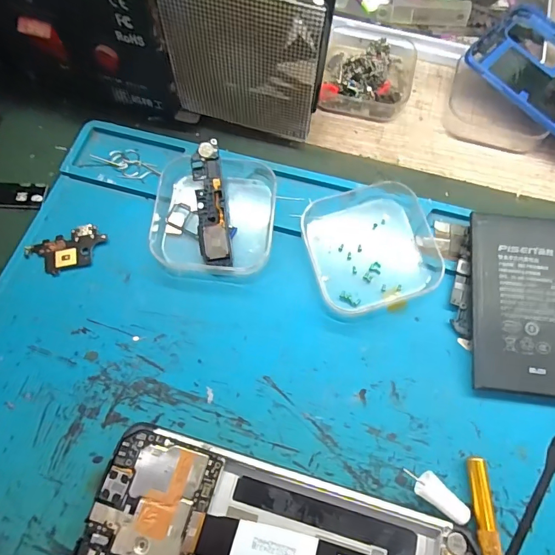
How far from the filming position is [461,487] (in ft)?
0.596

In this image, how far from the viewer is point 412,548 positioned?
0.171 m

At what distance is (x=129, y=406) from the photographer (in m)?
0.194

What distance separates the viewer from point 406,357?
0.204m

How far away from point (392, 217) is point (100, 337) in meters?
0.164

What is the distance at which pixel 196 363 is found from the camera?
20.2 cm

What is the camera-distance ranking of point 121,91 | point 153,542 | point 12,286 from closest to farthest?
point 153,542 → point 12,286 → point 121,91

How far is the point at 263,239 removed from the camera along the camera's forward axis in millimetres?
221

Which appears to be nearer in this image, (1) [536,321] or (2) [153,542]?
(2) [153,542]

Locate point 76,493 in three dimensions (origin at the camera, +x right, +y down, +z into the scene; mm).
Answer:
(-88, 94, 180)

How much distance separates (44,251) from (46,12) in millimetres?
117

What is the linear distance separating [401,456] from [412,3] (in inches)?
11.48

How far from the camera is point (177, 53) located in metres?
0.215

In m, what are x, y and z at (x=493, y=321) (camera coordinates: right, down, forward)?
(0.105, 0.021, 0.200)

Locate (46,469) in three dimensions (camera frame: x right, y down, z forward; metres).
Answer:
(-0.101, 0.084, 0.182)

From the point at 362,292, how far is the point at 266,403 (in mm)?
74

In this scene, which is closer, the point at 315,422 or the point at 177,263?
the point at 315,422

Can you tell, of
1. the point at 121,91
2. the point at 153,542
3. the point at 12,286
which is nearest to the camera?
the point at 153,542

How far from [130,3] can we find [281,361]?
17.8 cm

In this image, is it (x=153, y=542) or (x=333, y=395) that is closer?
(x=153, y=542)

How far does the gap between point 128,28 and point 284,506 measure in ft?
0.754

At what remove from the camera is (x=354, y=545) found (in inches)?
6.73

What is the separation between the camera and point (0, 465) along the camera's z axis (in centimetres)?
18.2
